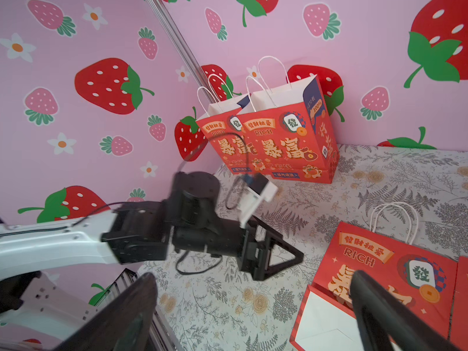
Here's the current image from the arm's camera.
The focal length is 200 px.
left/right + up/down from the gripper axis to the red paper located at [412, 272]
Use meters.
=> Right 0.303 meters, then down 0.238 meters
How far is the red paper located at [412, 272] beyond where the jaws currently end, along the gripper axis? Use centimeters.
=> 19.5 centimeters
